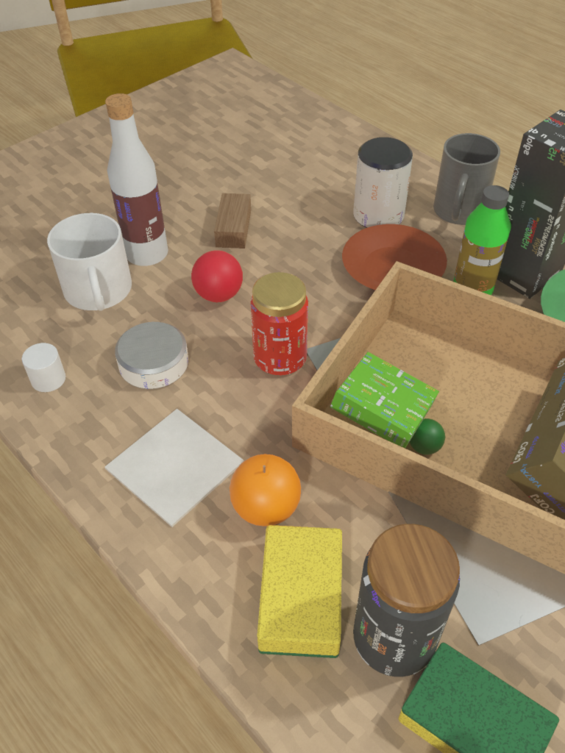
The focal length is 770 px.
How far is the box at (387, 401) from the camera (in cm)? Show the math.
Real size ≈ 8.9 cm
Opposite edges: (347, 378), (421, 420)
Size in pixels = √((421 − 347)² + (420 − 378)²) = 85 px
Depth = focal length × real size ÷ size in pixels = 770 × 8.9 ÷ 85 = 80.6 cm
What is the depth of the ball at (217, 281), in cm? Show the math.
Real size ≈ 6.5 cm
Opposite edges: (217, 250), (217, 301)
Size in pixels = 301 − 250 = 51 px
Depth = focal length × real size ÷ size in pixels = 770 × 6.5 ÷ 51 = 98.1 cm
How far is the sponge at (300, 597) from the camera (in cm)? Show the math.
Real size ≈ 11.8 cm
Opposite edges: (297, 655), (304, 527)
Size in pixels = √((304 − 297)² + (655 − 527)²) = 128 px
Depth = focal length × real size ÷ size in pixels = 770 × 11.8 ÷ 128 = 71.0 cm
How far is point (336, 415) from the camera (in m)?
0.889
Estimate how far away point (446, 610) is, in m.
0.603
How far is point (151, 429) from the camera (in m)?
0.876
